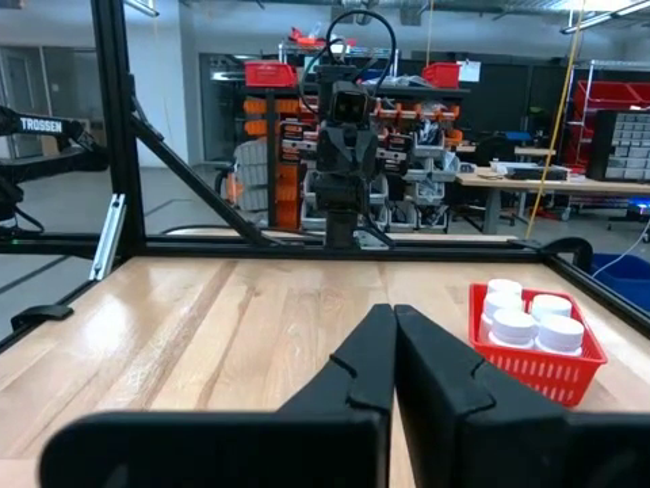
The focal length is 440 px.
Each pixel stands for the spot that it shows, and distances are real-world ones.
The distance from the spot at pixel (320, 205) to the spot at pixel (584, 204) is 190.7 inches.
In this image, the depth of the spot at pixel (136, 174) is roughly 29.1 inches.
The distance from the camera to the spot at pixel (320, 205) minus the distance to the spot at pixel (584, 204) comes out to -153.2 inches.
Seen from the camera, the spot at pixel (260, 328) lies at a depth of 20.7 inches.
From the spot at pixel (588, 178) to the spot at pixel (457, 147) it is 33.4 inches.
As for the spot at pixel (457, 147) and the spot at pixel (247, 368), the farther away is the spot at pixel (457, 147).
